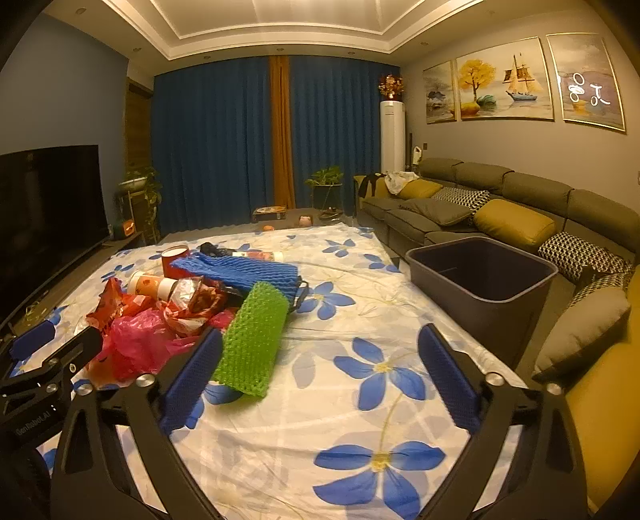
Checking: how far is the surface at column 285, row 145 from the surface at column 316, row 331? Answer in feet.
10.7ft
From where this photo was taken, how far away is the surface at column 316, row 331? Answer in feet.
1.0ft
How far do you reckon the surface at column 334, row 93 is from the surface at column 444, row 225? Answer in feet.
8.3ft
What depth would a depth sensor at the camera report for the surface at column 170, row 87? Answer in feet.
7.8ft
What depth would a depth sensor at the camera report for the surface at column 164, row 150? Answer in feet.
8.9ft
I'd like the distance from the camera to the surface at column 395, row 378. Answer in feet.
0.8ft
